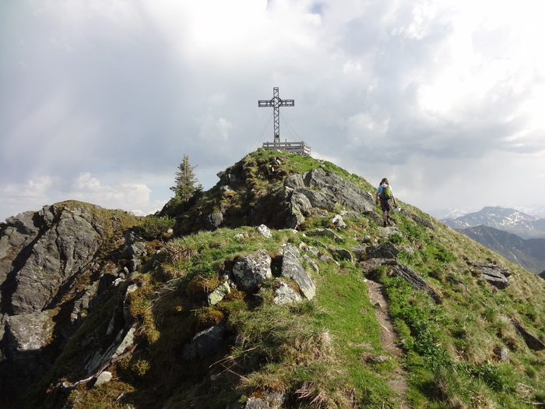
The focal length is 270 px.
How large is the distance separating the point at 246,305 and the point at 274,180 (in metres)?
27.8

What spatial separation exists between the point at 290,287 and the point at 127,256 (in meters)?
39.6

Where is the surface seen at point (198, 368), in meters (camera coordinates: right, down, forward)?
(-2.33, 5.18, 8.59)

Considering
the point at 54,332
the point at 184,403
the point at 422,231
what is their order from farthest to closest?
the point at 54,332 > the point at 422,231 > the point at 184,403

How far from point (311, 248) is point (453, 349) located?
7.54 meters

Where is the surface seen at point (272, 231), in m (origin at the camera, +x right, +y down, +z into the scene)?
(0.02, 1.73, 17.27)

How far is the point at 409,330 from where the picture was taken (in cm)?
1033

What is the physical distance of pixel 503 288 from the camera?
21.8 meters

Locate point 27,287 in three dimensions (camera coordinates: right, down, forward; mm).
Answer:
(-42261, 14378, 46844)

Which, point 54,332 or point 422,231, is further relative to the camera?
point 54,332

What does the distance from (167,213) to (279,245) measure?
139ft

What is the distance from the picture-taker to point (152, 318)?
9.86m

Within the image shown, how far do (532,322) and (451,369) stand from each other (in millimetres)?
15831

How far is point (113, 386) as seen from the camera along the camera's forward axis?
8352 mm

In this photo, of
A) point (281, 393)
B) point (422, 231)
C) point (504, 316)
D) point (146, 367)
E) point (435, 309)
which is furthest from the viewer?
point (422, 231)

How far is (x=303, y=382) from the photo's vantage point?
6.29 meters

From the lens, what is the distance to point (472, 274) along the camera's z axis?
73.2 feet

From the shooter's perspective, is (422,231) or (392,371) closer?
(392,371)

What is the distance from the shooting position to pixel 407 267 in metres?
15.9

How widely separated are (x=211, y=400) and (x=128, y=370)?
3.73 meters

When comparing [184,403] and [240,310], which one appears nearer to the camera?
[184,403]

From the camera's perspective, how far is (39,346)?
3362 centimetres

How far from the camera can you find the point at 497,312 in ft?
51.4
